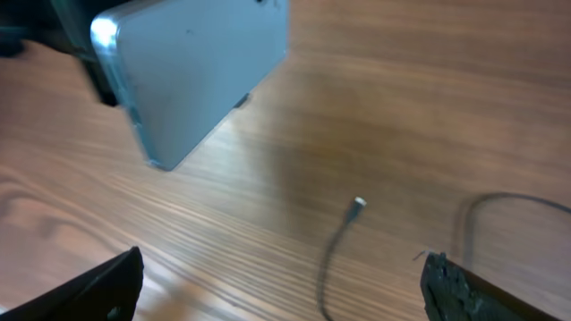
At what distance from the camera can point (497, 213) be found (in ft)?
1.149

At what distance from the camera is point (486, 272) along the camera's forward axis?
1.124 ft

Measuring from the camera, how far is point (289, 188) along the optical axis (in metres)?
0.420

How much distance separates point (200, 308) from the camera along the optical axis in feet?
1.391

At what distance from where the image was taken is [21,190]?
0.554 metres

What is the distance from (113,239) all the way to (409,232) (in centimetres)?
46.3

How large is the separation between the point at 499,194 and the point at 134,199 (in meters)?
0.532

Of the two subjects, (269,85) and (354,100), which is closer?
(354,100)

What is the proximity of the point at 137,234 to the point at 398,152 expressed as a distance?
1.393ft

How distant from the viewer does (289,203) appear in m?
0.417

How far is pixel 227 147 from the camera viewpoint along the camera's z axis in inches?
17.97

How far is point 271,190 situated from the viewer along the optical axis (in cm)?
42.6

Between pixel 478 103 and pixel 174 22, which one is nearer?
pixel 174 22

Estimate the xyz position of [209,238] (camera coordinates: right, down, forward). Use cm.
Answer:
(-11.5, 11.8, 43.8)

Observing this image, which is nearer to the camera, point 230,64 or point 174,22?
point 174,22

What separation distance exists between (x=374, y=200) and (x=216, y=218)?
233 mm

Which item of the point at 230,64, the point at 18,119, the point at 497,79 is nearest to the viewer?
the point at 230,64

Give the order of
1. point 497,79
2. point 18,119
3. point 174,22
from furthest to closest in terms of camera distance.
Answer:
point 18,119, point 497,79, point 174,22

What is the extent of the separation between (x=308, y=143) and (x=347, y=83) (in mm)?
105

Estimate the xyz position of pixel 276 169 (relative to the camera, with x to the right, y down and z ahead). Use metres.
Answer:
(-0.013, 0.013, 0.430)

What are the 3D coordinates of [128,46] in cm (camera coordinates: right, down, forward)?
(-5.8, -4.2, 10.6)

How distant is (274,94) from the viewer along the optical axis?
0.452 meters

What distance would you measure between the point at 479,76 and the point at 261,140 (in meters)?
0.309
